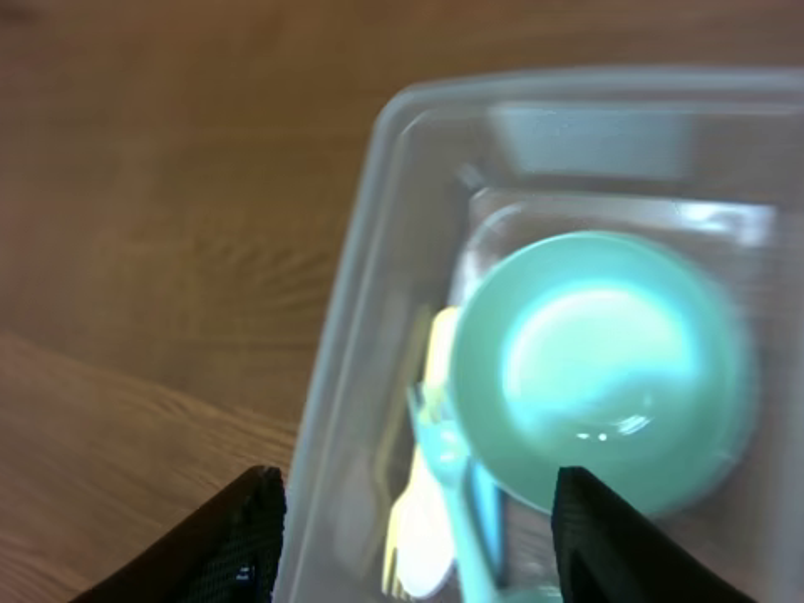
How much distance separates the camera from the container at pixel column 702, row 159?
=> 24 cm.
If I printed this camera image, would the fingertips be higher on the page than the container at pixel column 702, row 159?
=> No.
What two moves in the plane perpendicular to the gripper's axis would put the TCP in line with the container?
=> 13 cm to the right and 3 cm up.
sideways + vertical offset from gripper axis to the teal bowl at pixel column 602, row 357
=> 9 cm to the right and 7 cm down.
